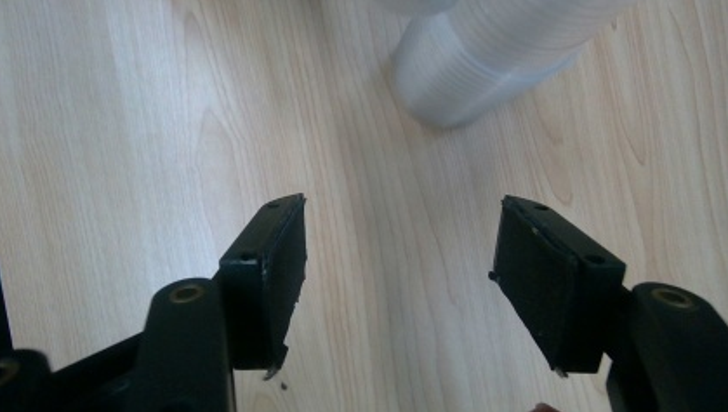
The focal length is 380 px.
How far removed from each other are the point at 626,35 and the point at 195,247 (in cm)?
32.7

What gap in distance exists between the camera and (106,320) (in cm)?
21.7

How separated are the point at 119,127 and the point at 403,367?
0.23 metres

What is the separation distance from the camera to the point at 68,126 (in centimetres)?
21.5

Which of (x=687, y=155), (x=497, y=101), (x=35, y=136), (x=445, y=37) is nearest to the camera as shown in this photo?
(x=445, y=37)

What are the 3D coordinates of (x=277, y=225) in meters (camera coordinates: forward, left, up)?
(0.085, 0.019, -0.004)

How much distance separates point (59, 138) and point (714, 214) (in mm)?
439

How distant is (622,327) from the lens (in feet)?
0.22

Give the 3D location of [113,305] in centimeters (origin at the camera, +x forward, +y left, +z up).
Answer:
(21.7, 14.5, -5.7)

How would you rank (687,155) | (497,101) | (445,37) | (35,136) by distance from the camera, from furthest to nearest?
(687,155)
(35,136)
(497,101)
(445,37)

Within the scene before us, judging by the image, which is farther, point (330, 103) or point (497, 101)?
point (330, 103)

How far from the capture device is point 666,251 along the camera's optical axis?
0.885ft

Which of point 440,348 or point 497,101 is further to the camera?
point 440,348

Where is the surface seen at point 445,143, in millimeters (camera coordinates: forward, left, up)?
(248, -54, 41)

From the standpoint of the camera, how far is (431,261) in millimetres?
245

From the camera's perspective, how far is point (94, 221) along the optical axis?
0.22 metres

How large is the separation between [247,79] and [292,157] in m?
0.06

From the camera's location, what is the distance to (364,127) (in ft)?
0.79

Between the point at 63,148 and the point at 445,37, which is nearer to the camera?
the point at 445,37

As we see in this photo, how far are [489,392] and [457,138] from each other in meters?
0.17

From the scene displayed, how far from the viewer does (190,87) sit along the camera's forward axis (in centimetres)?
22.5

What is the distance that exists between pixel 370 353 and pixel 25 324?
0.20 m

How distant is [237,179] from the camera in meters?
0.23
